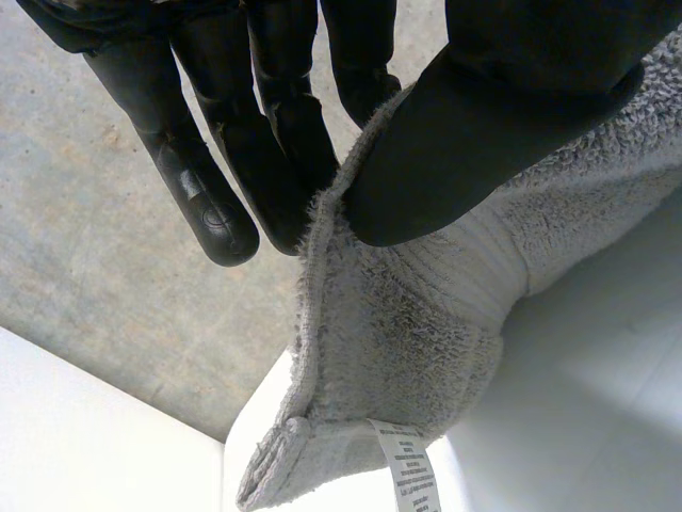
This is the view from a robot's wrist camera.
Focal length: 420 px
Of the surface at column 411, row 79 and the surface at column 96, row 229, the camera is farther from the surface at column 411, row 79.
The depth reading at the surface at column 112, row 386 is 0.644 m.
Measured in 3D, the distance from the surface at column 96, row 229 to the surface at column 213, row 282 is 0.187 m.
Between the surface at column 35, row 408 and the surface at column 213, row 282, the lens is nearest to the surface at column 35, row 408.
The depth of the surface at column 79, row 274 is 0.624 m.
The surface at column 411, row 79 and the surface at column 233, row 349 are 0.552 m apart.
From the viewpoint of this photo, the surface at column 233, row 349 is 0.702 m away.
